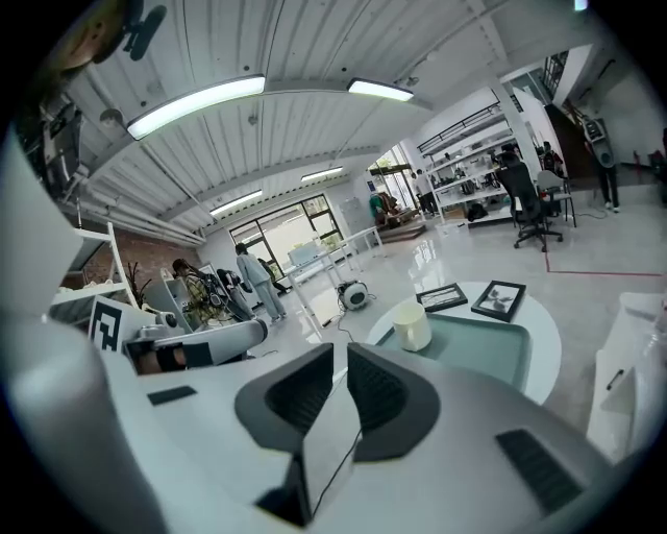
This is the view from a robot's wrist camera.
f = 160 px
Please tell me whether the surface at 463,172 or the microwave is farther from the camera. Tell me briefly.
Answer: This image doesn't seem to have a microwave in it.
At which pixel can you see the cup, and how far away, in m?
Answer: 414,326, 0.3 m
